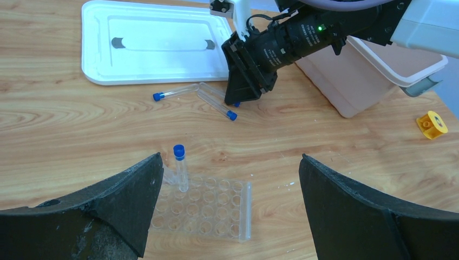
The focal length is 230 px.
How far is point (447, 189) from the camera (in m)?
0.479
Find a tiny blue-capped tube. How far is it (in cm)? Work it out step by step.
Location: (203, 95)
Endpoints: (198, 91), (235, 118)
Span in pixels = √((235 − 198)² + (118 − 91)²) = 46 px
Physical span ≈ 8.7 cm
Depth = focal length × physical span / span in pixels = 230 × 8.7 / 46 = 43.5 cm
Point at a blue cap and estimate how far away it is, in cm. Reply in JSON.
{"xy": [179, 148], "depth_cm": 27.1}
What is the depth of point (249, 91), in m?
0.388
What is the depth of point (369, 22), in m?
0.244
